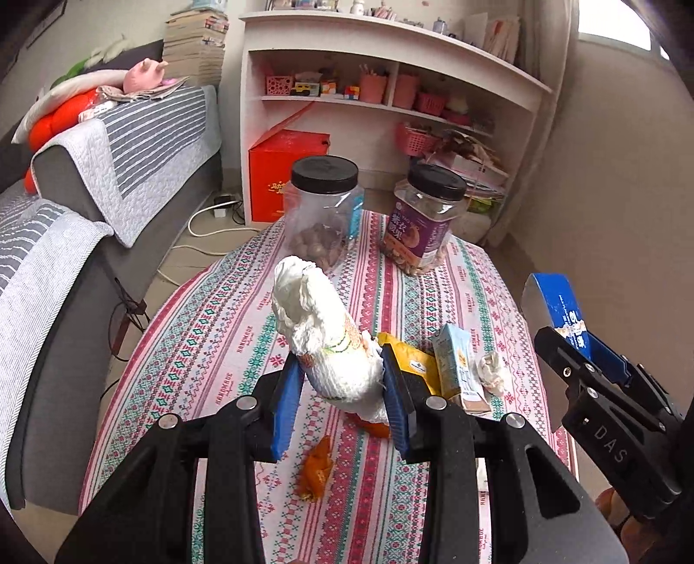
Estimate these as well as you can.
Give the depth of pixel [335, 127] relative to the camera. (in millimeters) 1021 millimeters.
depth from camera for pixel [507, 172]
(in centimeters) 81.1 centimeters.
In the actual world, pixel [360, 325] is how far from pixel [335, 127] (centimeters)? 100.6 centimeters.
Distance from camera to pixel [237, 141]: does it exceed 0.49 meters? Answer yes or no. Yes.
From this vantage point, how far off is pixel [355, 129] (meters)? 1.035 meters.
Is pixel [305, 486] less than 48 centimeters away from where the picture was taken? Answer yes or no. Yes.
